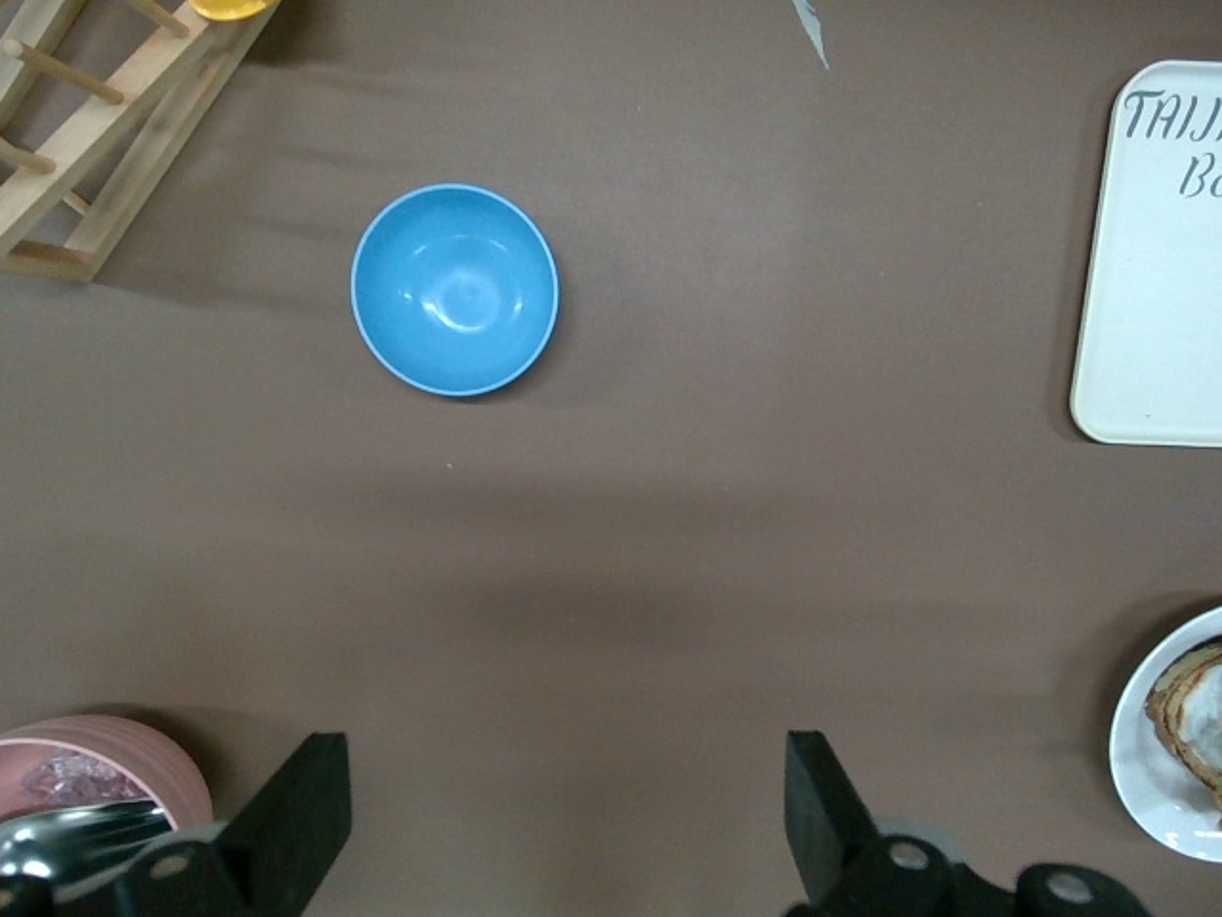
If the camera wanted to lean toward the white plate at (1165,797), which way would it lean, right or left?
right
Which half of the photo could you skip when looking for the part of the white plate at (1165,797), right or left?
left
